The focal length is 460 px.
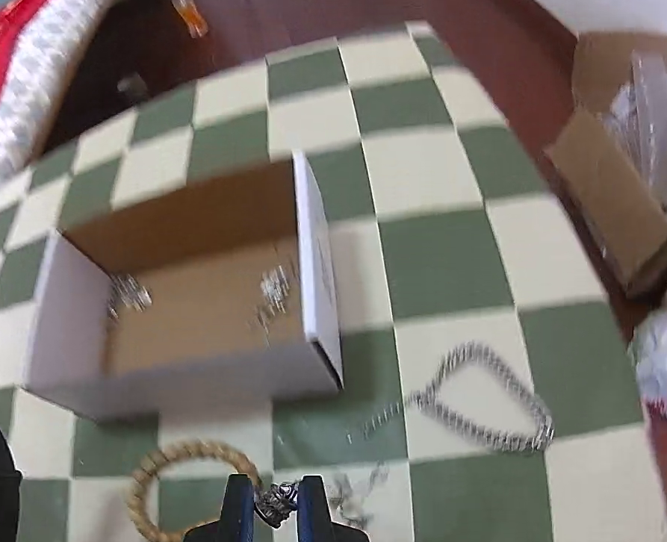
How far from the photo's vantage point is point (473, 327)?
259mm

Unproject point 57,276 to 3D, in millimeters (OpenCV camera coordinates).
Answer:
(-183, -4, 271)

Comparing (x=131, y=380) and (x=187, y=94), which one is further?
(x=187, y=94)

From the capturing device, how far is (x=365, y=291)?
285 mm

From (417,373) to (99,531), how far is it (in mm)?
224

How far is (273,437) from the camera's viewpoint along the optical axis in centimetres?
24.6

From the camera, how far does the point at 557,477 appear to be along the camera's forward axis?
0.205 meters

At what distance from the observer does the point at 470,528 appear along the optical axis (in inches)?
7.90

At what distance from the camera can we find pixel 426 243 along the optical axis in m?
0.295

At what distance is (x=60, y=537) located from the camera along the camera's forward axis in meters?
0.232

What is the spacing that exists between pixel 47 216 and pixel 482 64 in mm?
1082

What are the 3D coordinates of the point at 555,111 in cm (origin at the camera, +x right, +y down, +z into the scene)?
(52.7, -40.1, 96.4)

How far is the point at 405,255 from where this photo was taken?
0.293m

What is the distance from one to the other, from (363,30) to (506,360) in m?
1.284

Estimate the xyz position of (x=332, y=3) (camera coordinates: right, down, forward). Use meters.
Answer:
(0.026, -0.939, 1.409)

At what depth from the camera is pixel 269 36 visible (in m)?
1.354

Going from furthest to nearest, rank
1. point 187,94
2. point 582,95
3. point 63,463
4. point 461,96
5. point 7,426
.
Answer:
1. point 582,95
2. point 187,94
3. point 461,96
4. point 7,426
5. point 63,463

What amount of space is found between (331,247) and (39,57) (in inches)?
33.05

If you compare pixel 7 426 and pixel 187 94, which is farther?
pixel 187 94

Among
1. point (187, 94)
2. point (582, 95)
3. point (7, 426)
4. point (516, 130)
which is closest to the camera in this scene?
point (7, 426)

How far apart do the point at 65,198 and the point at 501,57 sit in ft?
3.673

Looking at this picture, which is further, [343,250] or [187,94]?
[187,94]

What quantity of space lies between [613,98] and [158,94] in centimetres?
123.0
